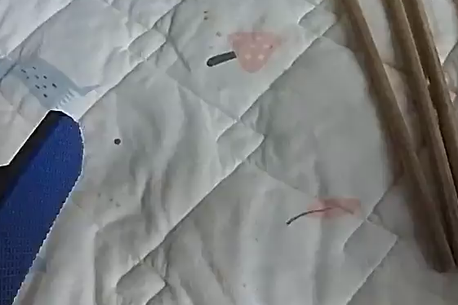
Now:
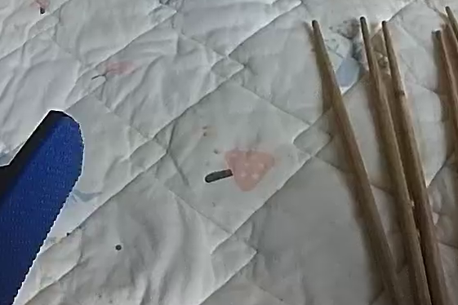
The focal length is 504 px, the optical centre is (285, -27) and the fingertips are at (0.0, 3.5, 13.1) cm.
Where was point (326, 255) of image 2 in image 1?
[340, 137]
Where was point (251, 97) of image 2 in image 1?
out of view
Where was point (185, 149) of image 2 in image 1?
[186, 34]
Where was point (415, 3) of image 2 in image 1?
out of view
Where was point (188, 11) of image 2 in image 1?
out of view
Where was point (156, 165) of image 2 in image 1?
[156, 53]
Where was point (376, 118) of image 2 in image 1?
out of view
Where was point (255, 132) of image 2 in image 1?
[259, 14]
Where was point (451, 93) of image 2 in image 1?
out of view
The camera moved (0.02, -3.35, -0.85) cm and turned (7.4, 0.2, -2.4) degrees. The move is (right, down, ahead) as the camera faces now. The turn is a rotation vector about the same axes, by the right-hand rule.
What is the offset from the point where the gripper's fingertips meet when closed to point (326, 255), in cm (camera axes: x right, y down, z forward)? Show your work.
Same point in image 1: (340, 137)
Lens distortion: too large to triangulate
Depth by eye ≈ 21.2 cm
Right of the camera ≈ 1.9 cm
Down from the camera ≈ 13.4 cm
Offset = (right, down, depth) - fingertips = (1.9, 13.4, 21.2) - (0.0, 3.5, 13.1) = (1.9, 9.9, 8.1) cm
Would closing now pinch that exact spot? no
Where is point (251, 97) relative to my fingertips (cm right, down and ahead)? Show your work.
Same point in image 1: out of view, so can't triangulate
Depth by eye ≈ 29.6 cm
Right of the camera = (x - centre x) · depth / focal length = (251 - 285) · 29.6 / 504 = -2.0 cm
Down from the camera = (y - centre y) · depth / focal length = (97 - (-27)) · 29.6 / 504 = 7.3 cm
Offset = (right, down, depth) - fingertips = (-2.0, 7.3, 29.6) - (0.0, 3.5, 13.1) = (-2.0, 3.8, 16.5) cm
Would closing now pinch that exact spot? no
